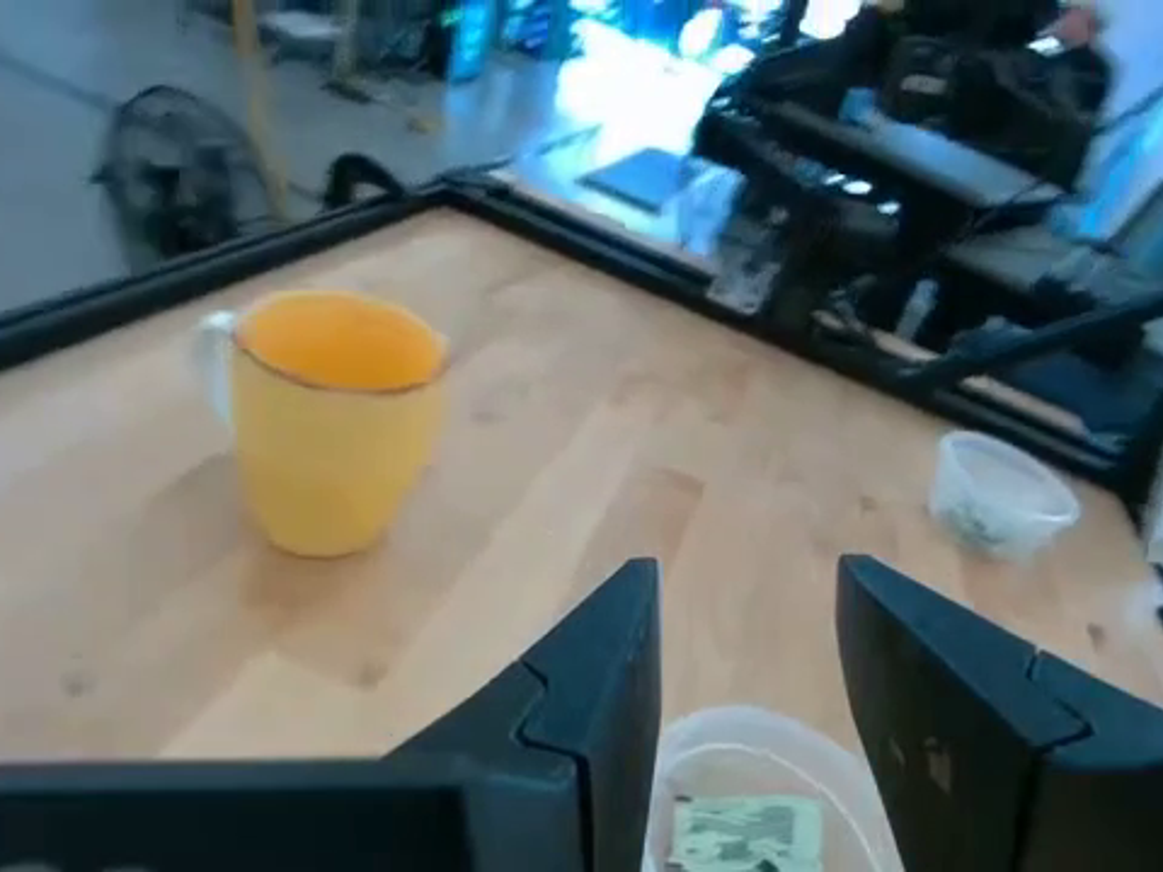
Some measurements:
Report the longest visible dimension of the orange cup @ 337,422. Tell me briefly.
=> The span of the orange cup @ 337,422 along its longest direction is 12.1 cm.
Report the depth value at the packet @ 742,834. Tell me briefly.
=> The packet @ 742,834 sits 28.3 cm from the camera.
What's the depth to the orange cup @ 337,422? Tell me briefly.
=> From where the picture was taken, the orange cup @ 337,422 is about 30.7 cm away.
